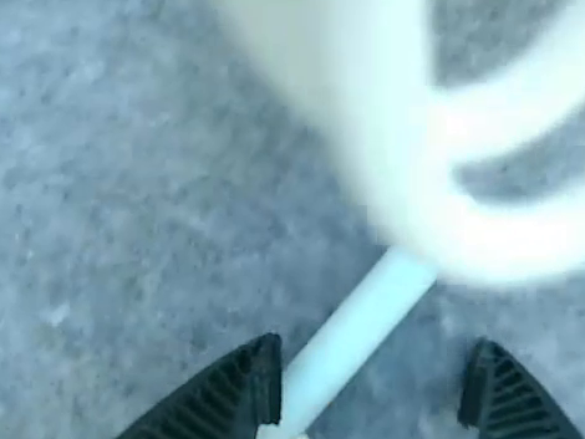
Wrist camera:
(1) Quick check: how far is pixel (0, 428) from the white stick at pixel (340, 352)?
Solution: roughly 9.6cm
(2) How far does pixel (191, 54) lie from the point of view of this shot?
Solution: roughly 15.4cm
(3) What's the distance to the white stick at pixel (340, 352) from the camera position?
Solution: roughly 11.9cm
